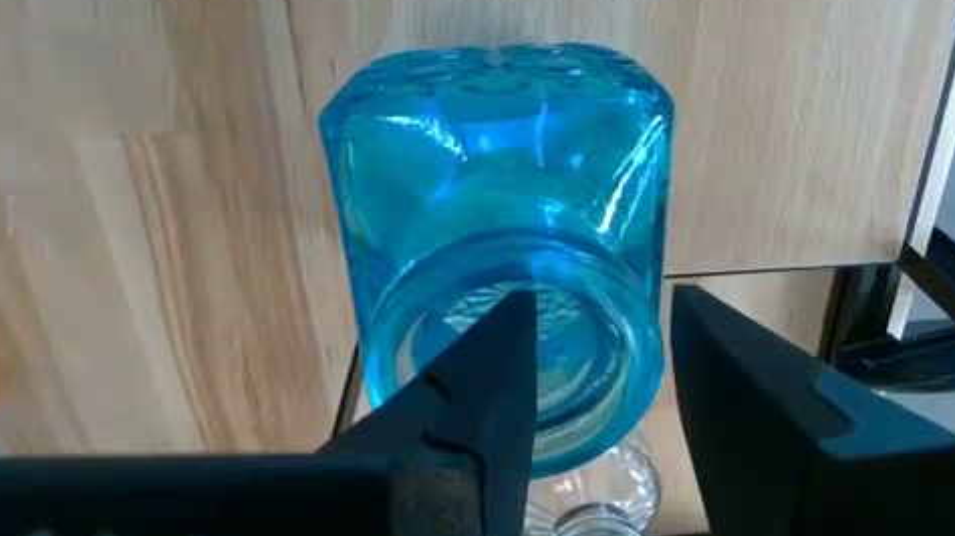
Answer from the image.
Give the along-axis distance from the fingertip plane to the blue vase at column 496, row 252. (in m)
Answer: about 0.012 m
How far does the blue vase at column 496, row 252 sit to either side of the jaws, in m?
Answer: 0.019 m left
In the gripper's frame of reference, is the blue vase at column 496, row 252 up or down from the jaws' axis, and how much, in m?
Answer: 0.006 m up
